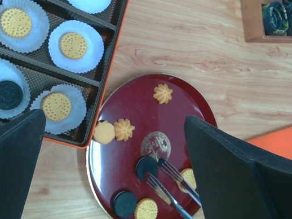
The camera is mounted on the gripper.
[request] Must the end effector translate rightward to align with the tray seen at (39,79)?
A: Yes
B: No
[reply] B
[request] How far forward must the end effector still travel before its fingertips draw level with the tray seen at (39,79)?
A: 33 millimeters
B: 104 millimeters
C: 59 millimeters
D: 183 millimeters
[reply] D
